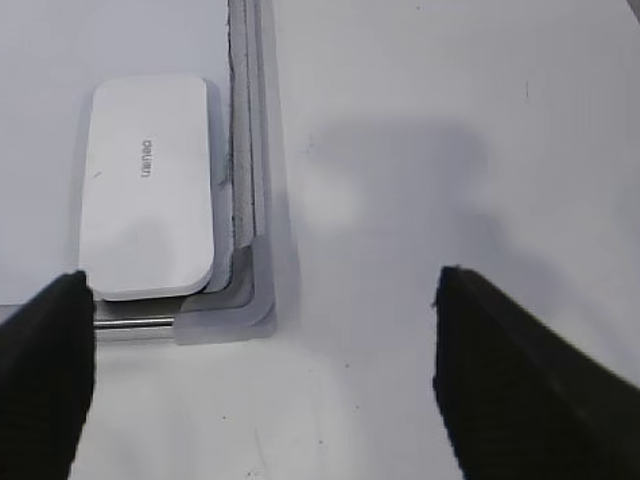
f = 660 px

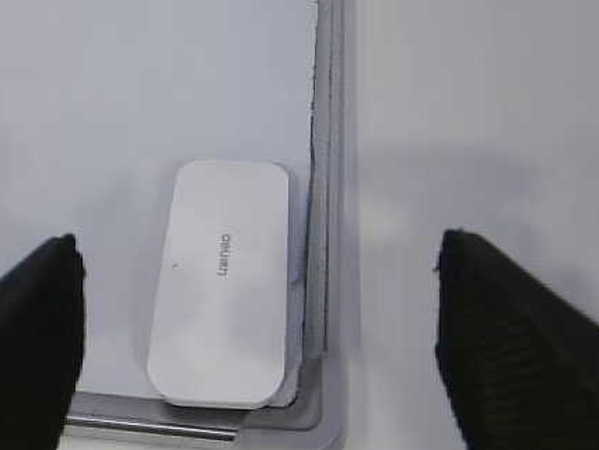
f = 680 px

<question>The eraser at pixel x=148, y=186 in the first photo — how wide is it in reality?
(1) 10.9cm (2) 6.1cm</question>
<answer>2</answer>
